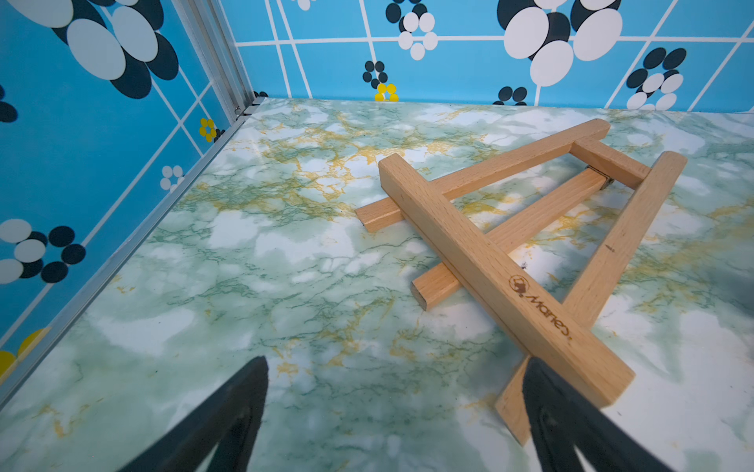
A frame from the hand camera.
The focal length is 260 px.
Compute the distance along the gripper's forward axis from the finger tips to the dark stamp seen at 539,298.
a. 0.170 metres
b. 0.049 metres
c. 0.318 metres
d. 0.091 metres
b.
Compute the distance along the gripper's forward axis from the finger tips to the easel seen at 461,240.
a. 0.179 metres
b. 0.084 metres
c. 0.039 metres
b.
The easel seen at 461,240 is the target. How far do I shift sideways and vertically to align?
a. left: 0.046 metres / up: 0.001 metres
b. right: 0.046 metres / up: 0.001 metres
b.
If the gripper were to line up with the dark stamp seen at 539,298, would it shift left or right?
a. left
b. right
b.
